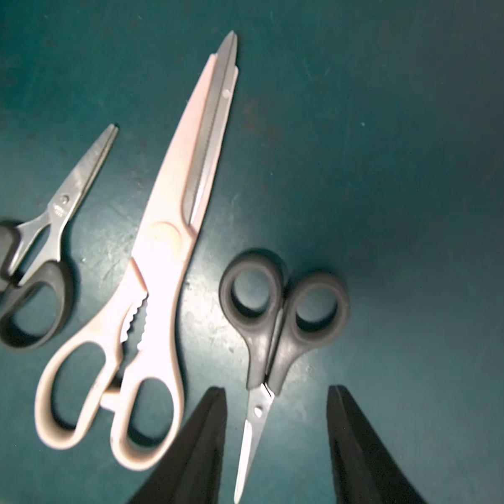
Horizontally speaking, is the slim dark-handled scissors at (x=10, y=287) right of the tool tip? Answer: No.
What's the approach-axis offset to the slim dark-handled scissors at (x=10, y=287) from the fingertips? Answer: ~2.2 in.
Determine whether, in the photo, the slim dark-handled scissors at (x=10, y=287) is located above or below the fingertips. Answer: Above.
